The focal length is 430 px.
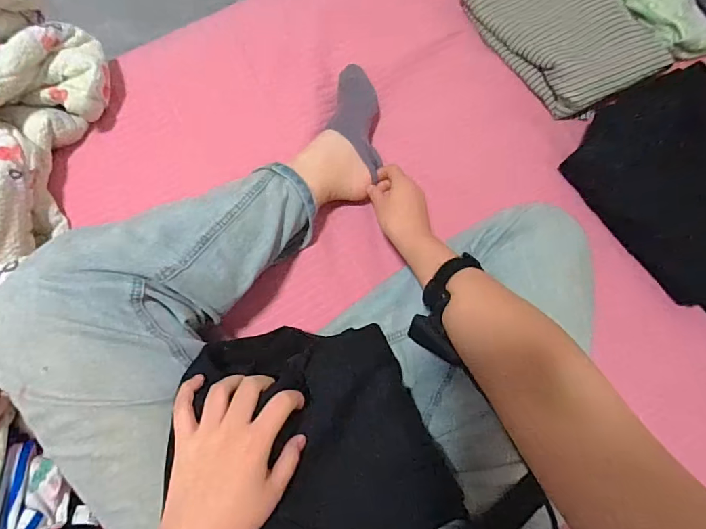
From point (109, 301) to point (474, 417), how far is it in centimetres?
37.6

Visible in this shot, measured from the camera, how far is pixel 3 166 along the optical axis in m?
0.49

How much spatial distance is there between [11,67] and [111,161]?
0.509ft

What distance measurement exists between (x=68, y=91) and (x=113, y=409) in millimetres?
432

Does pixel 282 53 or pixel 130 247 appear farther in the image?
pixel 282 53

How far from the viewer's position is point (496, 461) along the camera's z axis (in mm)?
441

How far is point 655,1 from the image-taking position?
0.67m

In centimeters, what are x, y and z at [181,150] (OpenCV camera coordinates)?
(-25.6, -17.1, 62.6)

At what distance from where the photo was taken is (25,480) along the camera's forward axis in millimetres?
490

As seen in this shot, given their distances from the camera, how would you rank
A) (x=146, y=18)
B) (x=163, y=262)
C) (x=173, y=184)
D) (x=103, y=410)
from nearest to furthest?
(x=103, y=410) → (x=163, y=262) → (x=173, y=184) → (x=146, y=18)

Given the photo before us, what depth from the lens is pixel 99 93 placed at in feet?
1.90

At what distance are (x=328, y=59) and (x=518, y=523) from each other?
653 millimetres

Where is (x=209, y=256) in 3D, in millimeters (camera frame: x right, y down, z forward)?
(-154, -9, 454)

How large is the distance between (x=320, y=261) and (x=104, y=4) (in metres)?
1.18

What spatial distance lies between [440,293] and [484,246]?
9.2 centimetres

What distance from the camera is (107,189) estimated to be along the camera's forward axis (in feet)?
1.97

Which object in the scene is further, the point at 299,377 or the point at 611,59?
the point at 611,59

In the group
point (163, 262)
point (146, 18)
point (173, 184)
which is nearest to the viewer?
point (163, 262)

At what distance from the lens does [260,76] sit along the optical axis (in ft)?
2.13

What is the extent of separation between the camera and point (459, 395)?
47.0cm

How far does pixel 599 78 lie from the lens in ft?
2.06

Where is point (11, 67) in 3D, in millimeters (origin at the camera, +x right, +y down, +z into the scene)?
(-423, -244, 506)

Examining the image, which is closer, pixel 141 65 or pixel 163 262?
pixel 163 262
